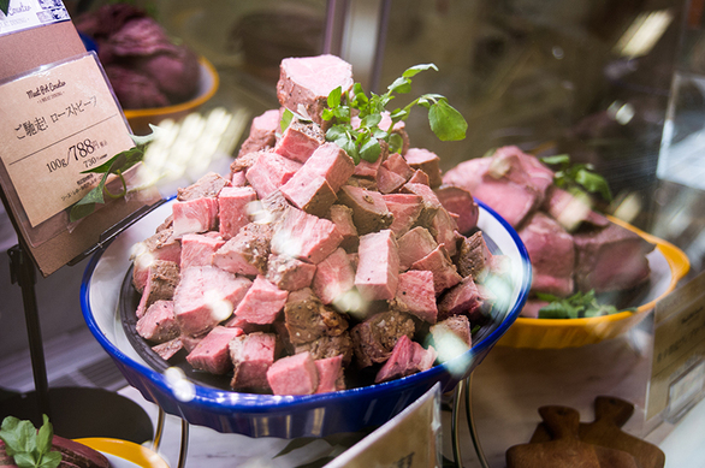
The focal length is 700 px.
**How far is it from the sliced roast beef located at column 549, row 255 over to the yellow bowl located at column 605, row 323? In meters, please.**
0.090 meters

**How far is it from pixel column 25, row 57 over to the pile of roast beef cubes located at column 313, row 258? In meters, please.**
0.249 meters

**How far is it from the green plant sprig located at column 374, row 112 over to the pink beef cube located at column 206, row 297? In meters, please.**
0.182 meters

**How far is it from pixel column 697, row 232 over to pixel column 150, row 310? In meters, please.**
0.573 meters

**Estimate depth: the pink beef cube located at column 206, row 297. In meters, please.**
0.466 meters

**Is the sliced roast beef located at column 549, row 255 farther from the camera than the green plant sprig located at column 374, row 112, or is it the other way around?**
the sliced roast beef

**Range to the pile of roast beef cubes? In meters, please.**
0.459 meters

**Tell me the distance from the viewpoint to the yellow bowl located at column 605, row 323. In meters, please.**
0.649 meters

